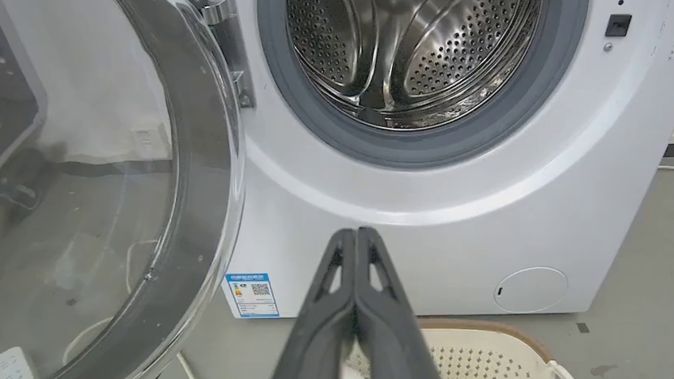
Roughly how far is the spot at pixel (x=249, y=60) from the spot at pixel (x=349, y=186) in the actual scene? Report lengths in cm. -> 19
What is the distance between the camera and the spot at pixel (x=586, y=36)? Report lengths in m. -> 0.40
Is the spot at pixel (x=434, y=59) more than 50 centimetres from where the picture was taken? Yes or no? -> Yes
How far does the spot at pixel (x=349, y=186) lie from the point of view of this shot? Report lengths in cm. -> 53
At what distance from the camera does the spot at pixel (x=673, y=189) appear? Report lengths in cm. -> 91
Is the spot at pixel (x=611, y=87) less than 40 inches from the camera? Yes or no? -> Yes
